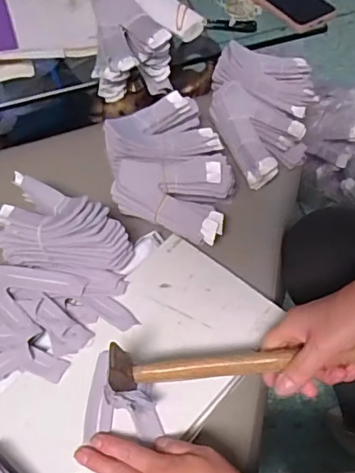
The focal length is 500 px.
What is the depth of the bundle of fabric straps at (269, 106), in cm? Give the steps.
Opposite edges: (257, 51), (257, 189)
Actual size: about 17.6 cm
Size in the image = 189 - 51 = 138 px
Depth = focal length * actual size / size in the image = 500 * 17.6 / 138 = 63.8 cm
